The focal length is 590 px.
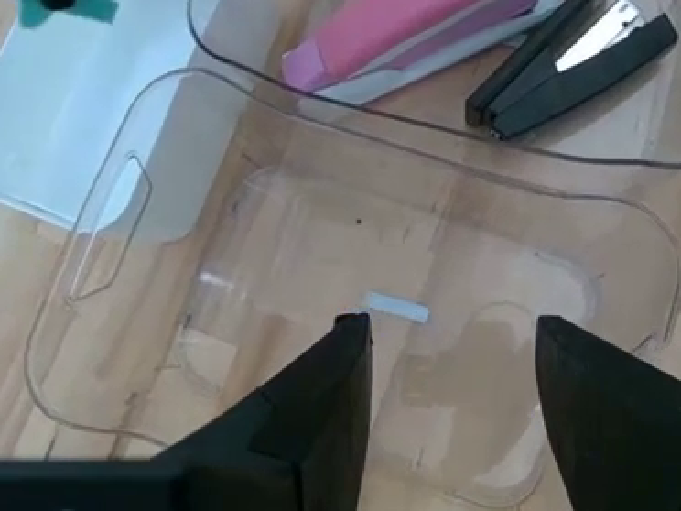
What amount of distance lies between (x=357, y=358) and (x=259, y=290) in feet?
0.95

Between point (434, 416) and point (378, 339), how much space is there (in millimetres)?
55

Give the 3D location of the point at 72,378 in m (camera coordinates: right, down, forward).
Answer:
(-0.167, 0.077, 0.392)

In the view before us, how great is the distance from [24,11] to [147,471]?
27.5 cm

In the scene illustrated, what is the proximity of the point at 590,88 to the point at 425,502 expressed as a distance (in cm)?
25.4

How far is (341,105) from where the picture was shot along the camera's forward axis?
369 mm

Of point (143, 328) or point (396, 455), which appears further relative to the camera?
point (143, 328)

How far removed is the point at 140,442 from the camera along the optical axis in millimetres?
376

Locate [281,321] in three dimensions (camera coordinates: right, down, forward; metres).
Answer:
(-0.035, 0.040, 0.366)

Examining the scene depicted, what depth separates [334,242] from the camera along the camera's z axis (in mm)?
365

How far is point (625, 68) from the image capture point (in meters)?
0.32

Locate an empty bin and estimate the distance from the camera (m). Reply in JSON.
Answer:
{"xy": [180, 275], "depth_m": 0.386}

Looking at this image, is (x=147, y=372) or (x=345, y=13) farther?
(x=147, y=372)

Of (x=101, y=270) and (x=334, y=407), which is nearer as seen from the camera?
(x=334, y=407)

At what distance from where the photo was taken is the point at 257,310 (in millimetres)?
371

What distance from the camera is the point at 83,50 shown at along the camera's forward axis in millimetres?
410

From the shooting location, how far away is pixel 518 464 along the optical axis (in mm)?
323

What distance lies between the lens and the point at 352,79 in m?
0.33
